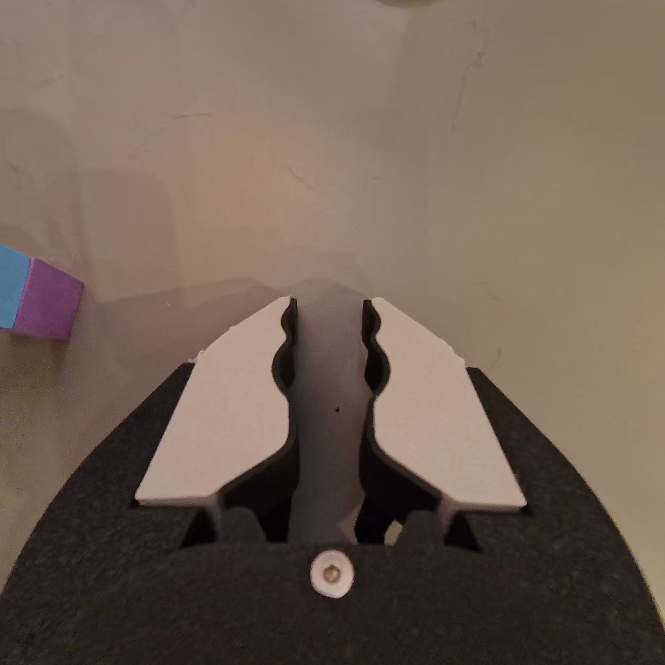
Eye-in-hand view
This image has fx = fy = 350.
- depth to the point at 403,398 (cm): 8.3
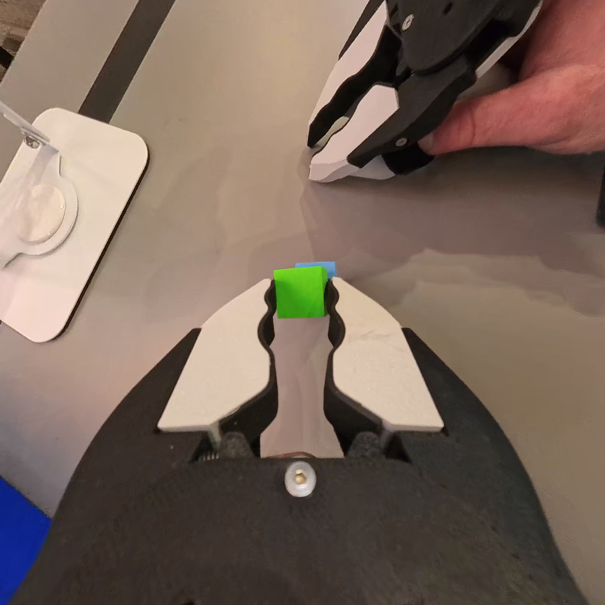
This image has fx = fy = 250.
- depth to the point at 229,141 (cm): 24.0
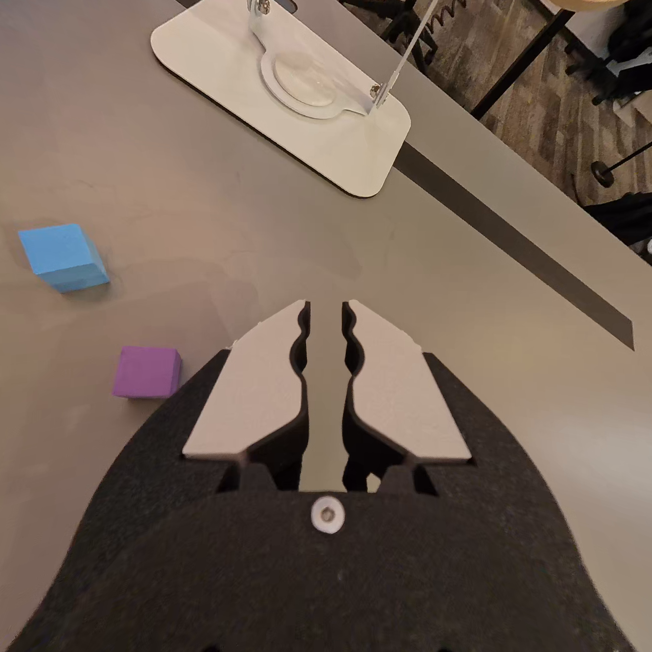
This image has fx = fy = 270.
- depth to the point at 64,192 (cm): 17.4
